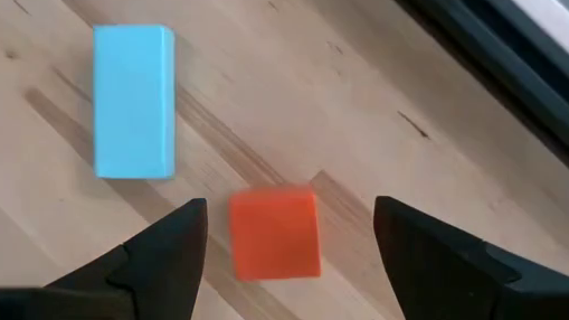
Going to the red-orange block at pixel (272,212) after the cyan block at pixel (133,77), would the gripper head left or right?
right

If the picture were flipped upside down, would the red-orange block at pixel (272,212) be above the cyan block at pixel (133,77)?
yes

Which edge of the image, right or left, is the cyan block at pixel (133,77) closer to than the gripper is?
left

